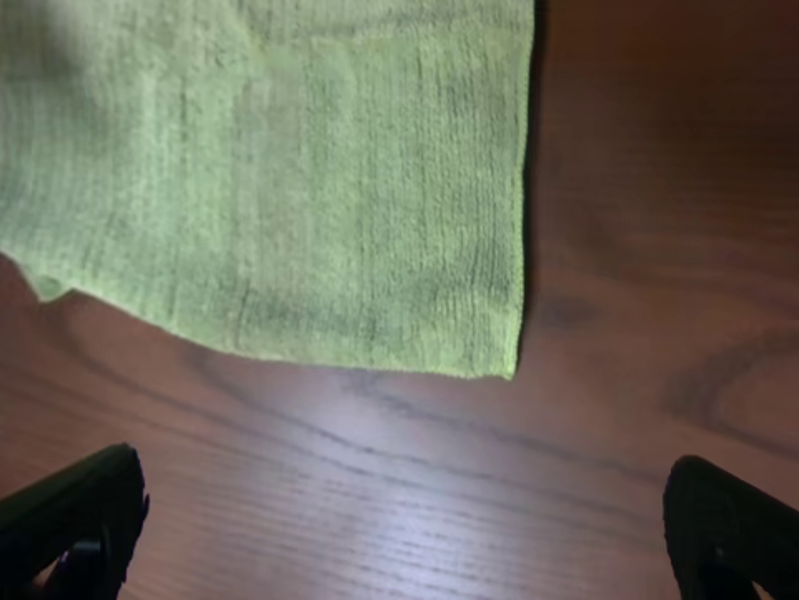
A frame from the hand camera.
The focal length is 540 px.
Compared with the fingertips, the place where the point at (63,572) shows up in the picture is lower.
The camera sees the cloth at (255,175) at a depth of 265mm.
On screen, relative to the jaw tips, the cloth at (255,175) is higher.
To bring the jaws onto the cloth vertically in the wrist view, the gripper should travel 15mm up.
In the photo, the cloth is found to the left of the gripper.
